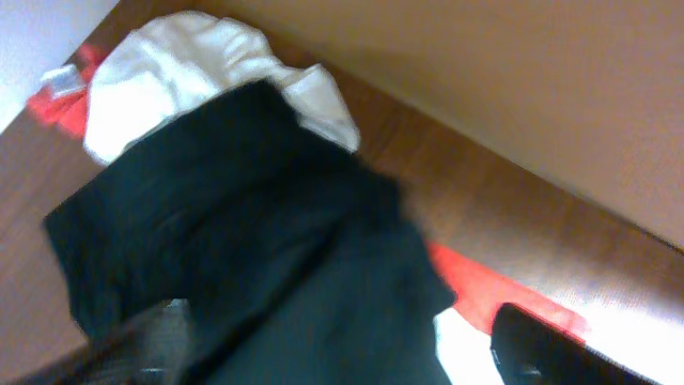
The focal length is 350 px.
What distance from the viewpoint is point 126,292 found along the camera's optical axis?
0.34m

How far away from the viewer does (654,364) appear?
310 millimetres

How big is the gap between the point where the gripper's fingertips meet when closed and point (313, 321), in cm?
20.5

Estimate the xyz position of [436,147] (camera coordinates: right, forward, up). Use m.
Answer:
(0.107, 0.379, 0.048)

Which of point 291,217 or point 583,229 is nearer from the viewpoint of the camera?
point 291,217

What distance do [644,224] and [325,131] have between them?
0.33 metres

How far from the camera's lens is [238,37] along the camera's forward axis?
420 mm

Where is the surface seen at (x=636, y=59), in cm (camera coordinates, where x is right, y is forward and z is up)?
(17.3, 20.0, 7.7)

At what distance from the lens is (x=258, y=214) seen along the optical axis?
327 millimetres

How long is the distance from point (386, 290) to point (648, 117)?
0.23 m

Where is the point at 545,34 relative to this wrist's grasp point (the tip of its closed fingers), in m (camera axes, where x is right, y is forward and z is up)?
(0.131, 0.123, 0.134)

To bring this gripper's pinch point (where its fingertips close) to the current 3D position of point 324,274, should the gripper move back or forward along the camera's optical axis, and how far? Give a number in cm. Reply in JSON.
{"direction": "forward", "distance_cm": 20.0}

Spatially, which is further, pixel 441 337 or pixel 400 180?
pixel 400 180

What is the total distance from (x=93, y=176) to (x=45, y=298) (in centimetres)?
14.1

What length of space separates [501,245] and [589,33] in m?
0.21

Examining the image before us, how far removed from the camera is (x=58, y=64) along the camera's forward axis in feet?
1.46

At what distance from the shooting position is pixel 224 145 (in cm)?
35.6

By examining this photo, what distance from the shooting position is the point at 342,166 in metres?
0.36

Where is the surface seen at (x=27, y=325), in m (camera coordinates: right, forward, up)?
(-0.333, 0.368, -0.144)

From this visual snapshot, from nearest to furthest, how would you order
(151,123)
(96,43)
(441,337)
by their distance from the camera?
(441,337) < (151,123) < (96,43)

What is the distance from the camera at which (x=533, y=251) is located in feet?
1.13

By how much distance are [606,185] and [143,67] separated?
48.4 cm

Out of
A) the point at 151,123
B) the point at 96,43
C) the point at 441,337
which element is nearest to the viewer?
the point at 441,337

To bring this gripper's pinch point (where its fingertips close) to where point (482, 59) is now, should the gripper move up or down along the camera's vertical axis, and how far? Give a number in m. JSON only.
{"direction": "up", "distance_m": 0.137}

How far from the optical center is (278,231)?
31.3 cm

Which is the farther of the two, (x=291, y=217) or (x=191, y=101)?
(x=191, y=101)

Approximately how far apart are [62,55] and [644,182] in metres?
0.65
